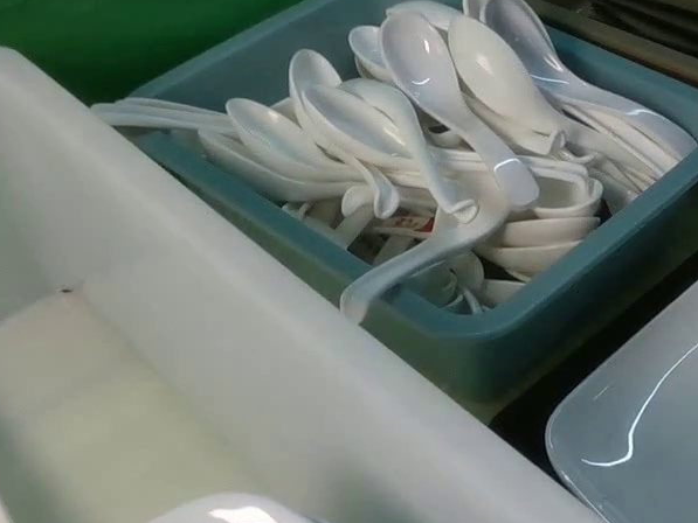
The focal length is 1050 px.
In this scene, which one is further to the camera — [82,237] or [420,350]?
[82,237]

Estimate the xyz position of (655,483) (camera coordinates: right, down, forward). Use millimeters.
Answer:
(147, 107, 491)

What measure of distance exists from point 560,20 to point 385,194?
0.188m

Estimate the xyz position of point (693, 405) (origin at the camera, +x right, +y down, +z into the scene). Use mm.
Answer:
(176, 74, 521)

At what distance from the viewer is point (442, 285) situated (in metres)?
0.558

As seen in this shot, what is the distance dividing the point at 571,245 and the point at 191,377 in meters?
0.212

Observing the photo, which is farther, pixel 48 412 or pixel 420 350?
pixel 48 412

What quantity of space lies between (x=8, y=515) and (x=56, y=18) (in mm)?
286

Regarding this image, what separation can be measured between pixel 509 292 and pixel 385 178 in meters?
0.093

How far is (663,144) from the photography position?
574mm

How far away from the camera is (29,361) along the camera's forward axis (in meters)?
0.645

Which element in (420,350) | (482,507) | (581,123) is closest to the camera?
(482,507)

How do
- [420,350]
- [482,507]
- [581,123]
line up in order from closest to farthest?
[482,507], [420,350], [581,123]

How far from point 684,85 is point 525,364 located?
192 millimetres

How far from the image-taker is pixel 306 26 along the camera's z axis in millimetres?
720

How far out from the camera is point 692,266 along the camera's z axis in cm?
58.7

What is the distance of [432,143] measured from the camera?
600mm

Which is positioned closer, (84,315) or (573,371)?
(573,371)

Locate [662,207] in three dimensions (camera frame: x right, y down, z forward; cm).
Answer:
(15.5, -2.8, 51.2)

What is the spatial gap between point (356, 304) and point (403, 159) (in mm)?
120

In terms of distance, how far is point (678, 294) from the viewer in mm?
575

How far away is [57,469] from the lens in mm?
579

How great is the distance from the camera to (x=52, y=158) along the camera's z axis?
0.577 m
